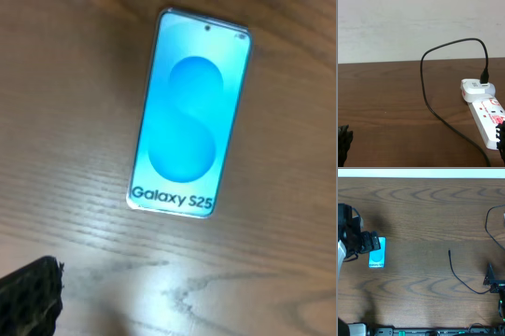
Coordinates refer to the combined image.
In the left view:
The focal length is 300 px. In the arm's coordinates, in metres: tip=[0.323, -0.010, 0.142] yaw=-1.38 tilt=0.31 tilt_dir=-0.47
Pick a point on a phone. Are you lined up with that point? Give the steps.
Phone: pixel (189, 111)
Spot straight below the gripper: (168, 173)
Offset right in the image ≈ 0.016 m
Offset up in the image ≈ 0.046 m
Image right, in the arm's axes = (cos(yaw), sin(yaw)) = (cos(-1.38), sin(-1.38)) = (0.190, -0.982)
Image up, in the arm's axes = (-sin(yaw), cos(yaw)) = (0.982, 0.190)
Move = offset right × image right + offset up × image up = 0.016 × (0.190, -0.982) + 0.046 × (0.982, 0.190) = (0.048, -0.007) m
Target = tip + move = (0.323, -0.010) + (0.048, -0.007) = (0.371, -0.017) m
Distance to move = √(0.048² + (-0.007)²) = 0.049 m
Lined up (within 0.02 m)? 0.049 ≥ 0.02, so no
